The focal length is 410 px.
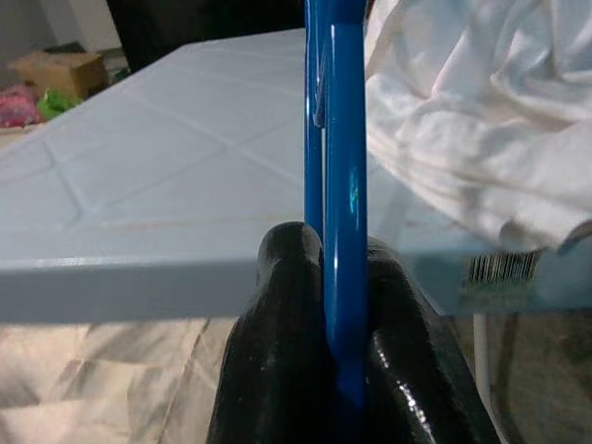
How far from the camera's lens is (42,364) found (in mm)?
1089

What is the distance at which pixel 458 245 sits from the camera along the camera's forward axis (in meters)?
0.176

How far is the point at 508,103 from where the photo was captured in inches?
8.57

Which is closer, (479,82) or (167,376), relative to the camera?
(479,82)

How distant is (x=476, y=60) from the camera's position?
23.4 cm

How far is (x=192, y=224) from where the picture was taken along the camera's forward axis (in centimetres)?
22.8

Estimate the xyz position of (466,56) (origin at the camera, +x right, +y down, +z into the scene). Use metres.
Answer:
(0.102, -0.098, 0.237)

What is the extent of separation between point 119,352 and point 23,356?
0.938 ft

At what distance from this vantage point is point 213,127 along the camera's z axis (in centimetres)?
35.9

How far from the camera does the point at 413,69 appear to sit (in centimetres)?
26.2

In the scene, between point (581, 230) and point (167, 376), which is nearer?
point (581, 230)

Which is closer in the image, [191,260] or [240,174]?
[191,260]

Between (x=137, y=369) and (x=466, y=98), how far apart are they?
1052mm

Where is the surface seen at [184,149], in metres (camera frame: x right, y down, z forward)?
(-0.089, -0.058, 0.324)

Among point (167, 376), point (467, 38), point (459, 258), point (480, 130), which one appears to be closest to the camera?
point (459, 258)

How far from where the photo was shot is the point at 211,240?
212 mm

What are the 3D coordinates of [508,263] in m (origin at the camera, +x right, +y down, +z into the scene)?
(0.092, 0.018, 0.172)

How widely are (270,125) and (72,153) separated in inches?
6.85

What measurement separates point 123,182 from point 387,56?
0.671ft

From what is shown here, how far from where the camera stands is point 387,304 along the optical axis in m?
0.064

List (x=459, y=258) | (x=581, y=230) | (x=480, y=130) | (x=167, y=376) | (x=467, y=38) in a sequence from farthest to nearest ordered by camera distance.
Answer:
(x=167, y=376) → (x=467, y=38) → (x=480, y=130) → (x=459, y=258) → (x=581, y=230)

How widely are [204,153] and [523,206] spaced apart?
224 millimetres

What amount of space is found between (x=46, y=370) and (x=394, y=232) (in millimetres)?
1199
